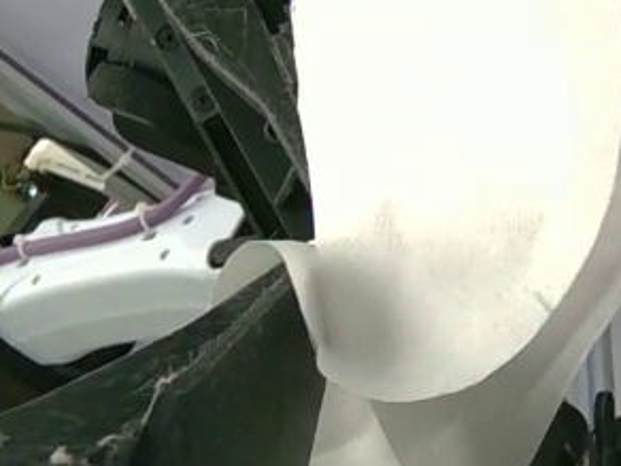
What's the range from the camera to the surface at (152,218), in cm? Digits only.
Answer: 44.3
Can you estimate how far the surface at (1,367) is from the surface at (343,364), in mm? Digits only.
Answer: 413
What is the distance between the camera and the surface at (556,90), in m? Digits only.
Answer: 0.127
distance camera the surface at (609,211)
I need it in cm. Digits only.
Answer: 12.2
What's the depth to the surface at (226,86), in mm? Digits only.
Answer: 228
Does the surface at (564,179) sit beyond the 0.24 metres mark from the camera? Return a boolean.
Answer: False
